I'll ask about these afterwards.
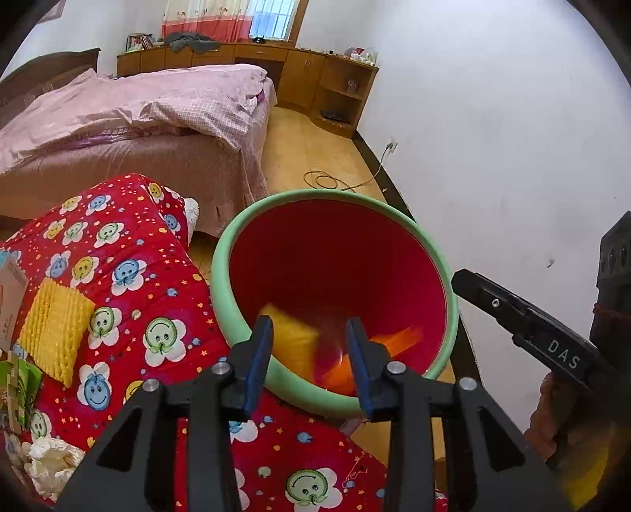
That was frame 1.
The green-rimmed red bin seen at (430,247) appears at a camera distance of 26.5cm.
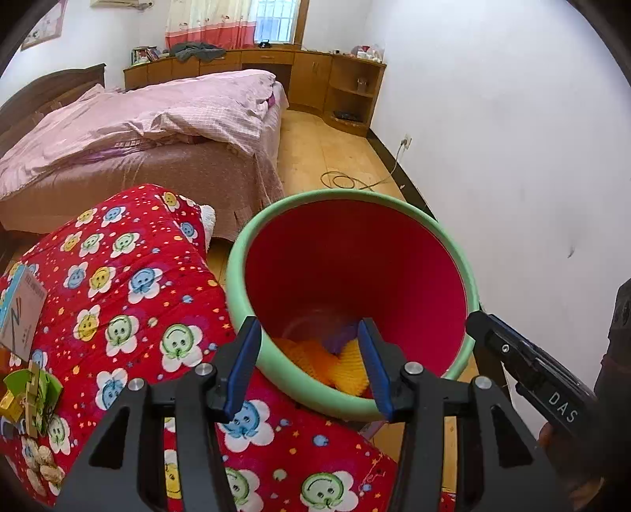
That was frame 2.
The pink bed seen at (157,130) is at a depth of 55.3cm.
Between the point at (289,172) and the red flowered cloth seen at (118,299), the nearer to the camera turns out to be the red flowered cloth seen at (118,299).
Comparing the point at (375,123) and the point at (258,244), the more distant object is the point at (375,123).
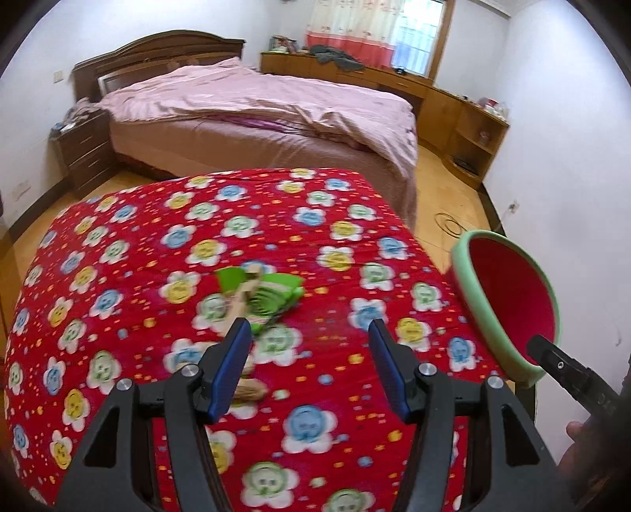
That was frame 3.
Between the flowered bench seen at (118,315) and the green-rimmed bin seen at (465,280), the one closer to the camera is the flowered bench.
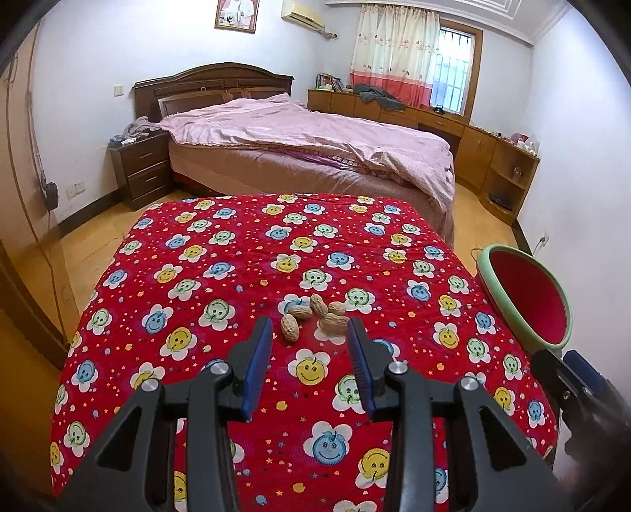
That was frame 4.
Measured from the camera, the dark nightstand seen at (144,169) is 136.7cm away.
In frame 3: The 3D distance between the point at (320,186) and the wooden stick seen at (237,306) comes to 23.5cm.
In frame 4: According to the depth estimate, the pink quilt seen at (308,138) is 109.0cm from the camera.
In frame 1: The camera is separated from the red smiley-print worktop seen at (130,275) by 16.8cm.
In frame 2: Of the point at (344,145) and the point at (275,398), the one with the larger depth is the point at (344,145).
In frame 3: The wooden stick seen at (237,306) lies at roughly 18.6cm from the camera.
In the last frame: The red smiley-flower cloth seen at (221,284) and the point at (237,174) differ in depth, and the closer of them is the red smiley-flower cloth seen at (221,284).
